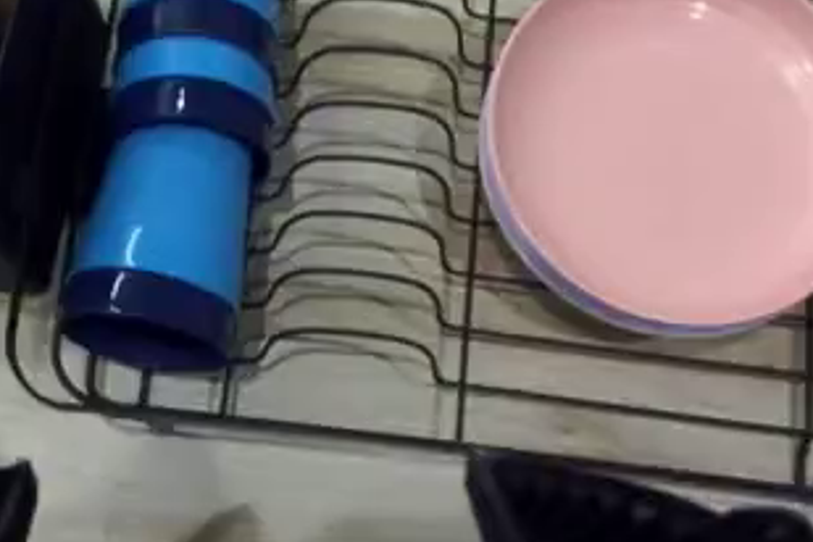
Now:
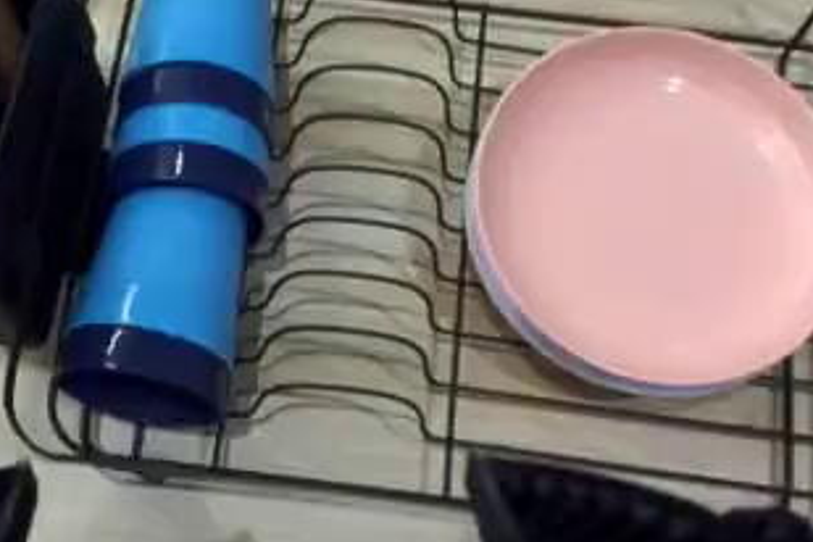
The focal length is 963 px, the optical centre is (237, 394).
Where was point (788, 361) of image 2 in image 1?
[810, 300]
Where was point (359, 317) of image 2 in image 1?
[368, 259]
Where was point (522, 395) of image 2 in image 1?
[537, 338]
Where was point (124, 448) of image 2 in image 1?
[130, 396]
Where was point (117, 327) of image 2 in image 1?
[120, 271]
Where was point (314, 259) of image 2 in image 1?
[322, 199]
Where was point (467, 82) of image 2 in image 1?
[480, 12]
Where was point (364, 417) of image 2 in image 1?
[374, 361]
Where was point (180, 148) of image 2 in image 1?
[181, 84]
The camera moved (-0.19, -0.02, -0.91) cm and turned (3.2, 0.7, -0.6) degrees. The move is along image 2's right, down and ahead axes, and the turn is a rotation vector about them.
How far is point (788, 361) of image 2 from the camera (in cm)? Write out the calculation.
In image 1: (810, 300)
Lens distortion: small
With the camera's turn undone = (810, 300) rotated by (-3.2, -0.7, 0.6) degrees = (793, 360)
Parallax in x = 793 − 788 = 5 px, too small to triangulate
Depth ≈ 48.5 cm
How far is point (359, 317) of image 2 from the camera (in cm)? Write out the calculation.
In image 1: (368, 259)
Lens distortion: small
With the camera's turn undone = (368, 259) rotated by (-3.2, -0.7, 0.6) degrees = (356, 315)
Parallax in x = 356 − 359 = -3 px, too small to triangulate
Depth ≈ 49.3 cm
